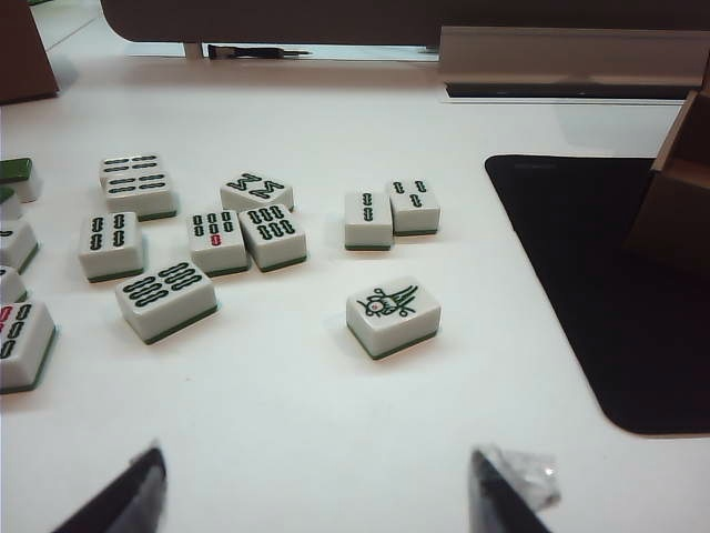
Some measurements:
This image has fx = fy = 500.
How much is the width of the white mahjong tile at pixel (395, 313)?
~1.9 inches
